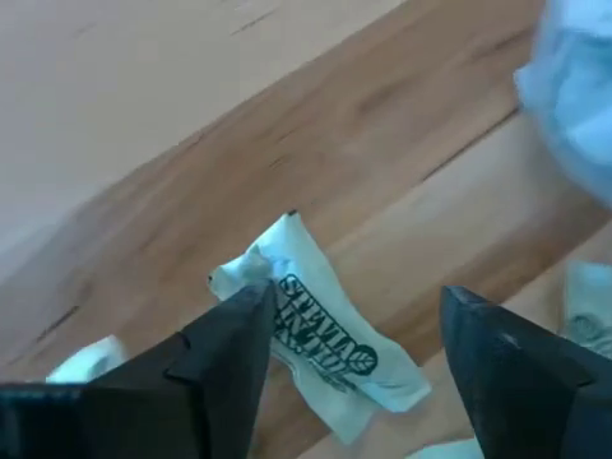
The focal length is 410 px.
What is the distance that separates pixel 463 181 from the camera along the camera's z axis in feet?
0.36

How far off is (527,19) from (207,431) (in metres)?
0.12

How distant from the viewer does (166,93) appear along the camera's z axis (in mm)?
99

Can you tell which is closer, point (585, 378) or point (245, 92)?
point (585, 378)

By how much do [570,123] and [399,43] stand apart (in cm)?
4.7

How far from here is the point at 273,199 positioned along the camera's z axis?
0.339ft

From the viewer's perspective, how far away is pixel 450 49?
0.11 m

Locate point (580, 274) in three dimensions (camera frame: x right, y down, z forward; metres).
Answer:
(0.079, 0.013, 0.114)

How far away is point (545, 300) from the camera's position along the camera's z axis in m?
0.12

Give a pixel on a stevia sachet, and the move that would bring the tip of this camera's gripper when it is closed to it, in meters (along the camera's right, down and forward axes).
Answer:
(321, 334), offset (-0.011, 0.007, -0.004)

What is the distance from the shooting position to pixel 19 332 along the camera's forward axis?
98mm

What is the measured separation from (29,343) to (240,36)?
0.288 ft

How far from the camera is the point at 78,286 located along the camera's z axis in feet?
0.32

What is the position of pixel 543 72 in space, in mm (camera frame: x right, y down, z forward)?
(62, -41, 104)

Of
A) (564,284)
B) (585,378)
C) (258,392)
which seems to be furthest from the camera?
(564,284)

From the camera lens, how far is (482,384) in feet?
0.27

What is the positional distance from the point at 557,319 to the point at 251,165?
0.318ft

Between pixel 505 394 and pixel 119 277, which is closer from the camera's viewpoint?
pixel 505 394
